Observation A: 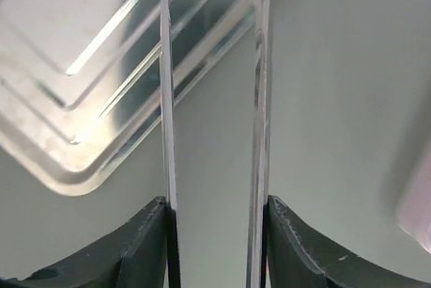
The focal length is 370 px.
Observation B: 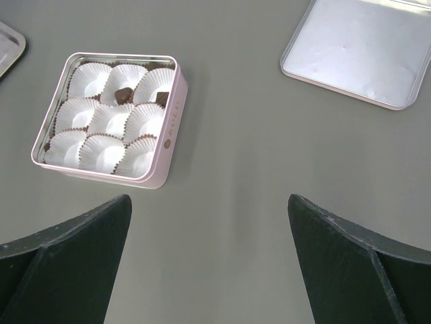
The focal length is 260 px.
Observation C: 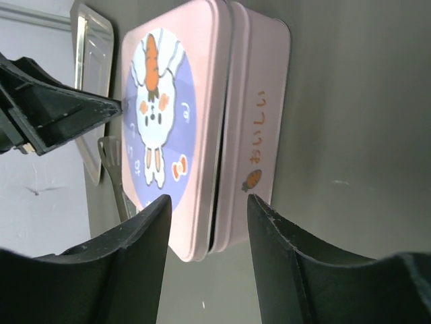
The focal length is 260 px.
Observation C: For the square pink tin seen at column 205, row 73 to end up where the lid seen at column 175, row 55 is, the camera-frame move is 2.2 centimetres left, 2.3 centimetres up and 3.0 centimetres forward.
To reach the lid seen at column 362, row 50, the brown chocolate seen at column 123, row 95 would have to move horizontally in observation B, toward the right.
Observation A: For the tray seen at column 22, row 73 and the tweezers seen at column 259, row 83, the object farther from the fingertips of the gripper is the tray.
